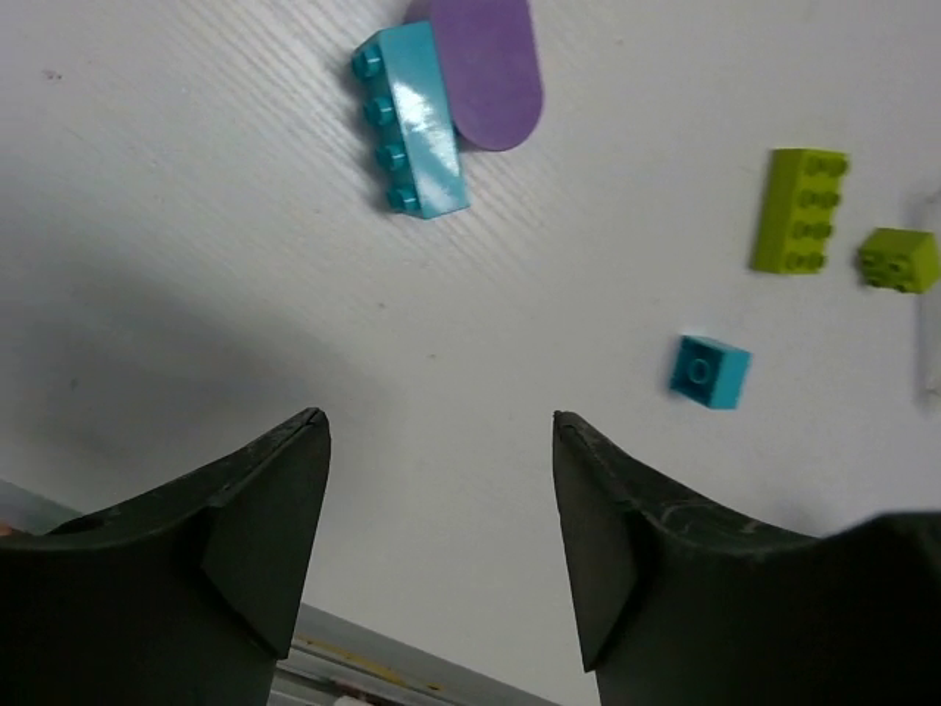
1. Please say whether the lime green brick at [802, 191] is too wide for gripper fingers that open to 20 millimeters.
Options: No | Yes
Yes
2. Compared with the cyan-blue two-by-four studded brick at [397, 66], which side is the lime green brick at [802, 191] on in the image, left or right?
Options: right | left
right
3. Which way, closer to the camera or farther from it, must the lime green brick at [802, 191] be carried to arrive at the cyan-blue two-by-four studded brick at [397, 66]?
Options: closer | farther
closer
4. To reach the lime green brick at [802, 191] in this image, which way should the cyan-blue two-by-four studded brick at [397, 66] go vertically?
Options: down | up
down
